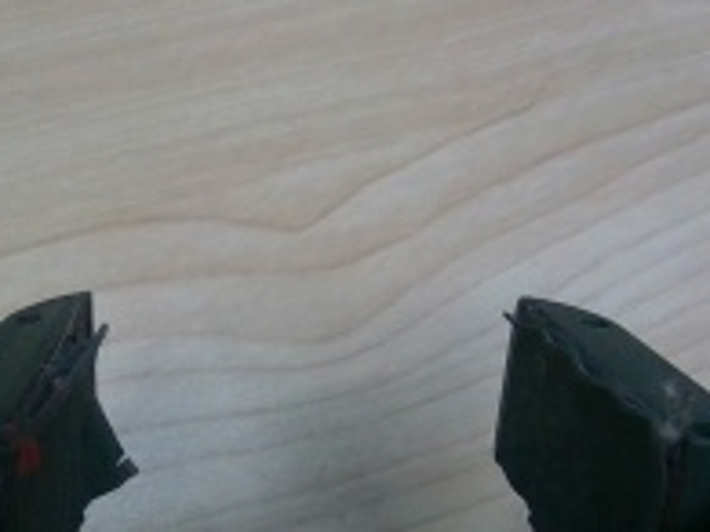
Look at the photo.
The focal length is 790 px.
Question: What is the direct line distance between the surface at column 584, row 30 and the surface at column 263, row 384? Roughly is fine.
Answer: Best guess: 11 cm.

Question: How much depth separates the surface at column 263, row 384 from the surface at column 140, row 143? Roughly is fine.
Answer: That's about 3 cm.

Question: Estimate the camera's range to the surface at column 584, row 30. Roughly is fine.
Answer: 19 cm from the camera.

